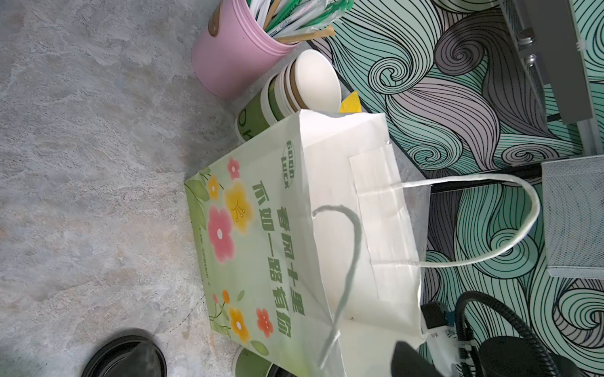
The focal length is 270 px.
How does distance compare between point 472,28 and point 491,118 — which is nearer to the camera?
point 472,28

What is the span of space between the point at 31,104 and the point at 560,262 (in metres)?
1.014

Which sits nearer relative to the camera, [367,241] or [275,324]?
[275,324]

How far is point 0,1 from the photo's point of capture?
0.275 meters

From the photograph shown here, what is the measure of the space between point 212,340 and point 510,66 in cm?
79.1

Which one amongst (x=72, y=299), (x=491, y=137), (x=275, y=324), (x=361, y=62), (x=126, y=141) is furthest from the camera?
(x=491, y=137)

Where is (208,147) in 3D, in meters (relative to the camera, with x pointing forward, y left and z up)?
(0.424, 0.152, 0.061)

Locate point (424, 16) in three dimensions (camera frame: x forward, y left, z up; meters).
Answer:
(0.605, -0.250, 0.334)

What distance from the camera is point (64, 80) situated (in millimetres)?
305

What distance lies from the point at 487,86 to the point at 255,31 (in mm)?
621

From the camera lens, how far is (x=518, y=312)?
0.760 m

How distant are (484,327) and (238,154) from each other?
0.853 metres

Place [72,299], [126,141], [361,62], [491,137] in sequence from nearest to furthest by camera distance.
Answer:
[72,299]
[126,141]
[361,62]
[491,137]

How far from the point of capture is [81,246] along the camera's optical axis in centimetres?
29.2

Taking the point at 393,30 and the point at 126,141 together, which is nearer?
the point at 126,141

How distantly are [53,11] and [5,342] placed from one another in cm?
35.5

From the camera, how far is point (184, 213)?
38.1 cm

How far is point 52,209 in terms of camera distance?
0.278 m

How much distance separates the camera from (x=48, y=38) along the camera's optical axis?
0.986 ft

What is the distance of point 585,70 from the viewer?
0.463m

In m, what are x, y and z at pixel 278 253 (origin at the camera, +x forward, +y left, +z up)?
(0.236, 0.022, -0.054)

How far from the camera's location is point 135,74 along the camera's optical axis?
363mm

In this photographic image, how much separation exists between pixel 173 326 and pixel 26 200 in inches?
8.72
